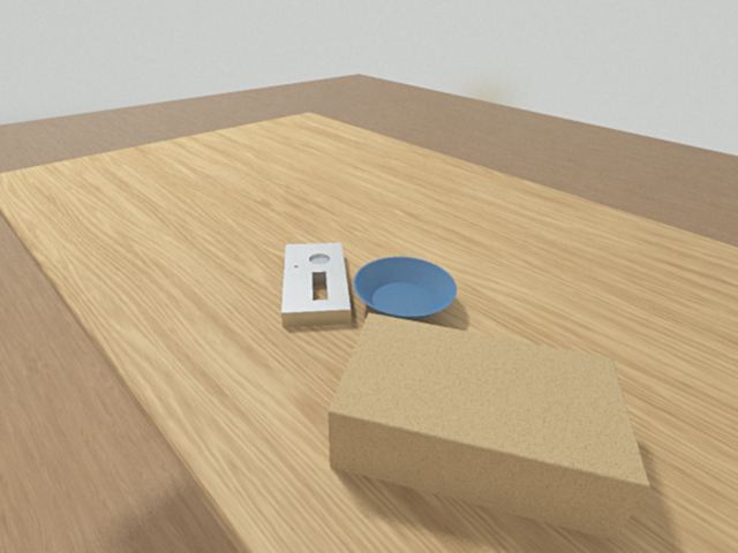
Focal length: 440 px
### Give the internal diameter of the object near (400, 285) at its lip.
About 4 inches.

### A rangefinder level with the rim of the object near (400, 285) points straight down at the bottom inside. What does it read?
About 1 inch.

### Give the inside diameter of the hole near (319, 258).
About 1 inch.

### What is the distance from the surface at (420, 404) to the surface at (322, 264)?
About 10 inches.

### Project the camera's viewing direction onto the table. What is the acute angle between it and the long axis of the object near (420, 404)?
About 77°.

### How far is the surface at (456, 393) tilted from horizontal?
About 0°.

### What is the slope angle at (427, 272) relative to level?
About 50°.

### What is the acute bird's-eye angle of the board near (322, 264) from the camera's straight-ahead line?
About 8°.

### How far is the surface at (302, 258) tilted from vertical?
About 89°.

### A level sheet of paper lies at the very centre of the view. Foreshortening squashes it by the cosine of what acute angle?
About 56°.

